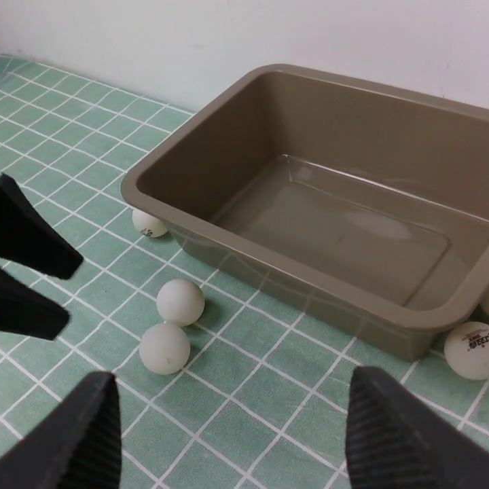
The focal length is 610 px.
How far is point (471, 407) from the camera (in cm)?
42.5
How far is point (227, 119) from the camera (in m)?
0.597
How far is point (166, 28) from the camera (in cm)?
70.7
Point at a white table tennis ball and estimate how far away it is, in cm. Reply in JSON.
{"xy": [474, 348], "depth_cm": 41.7}
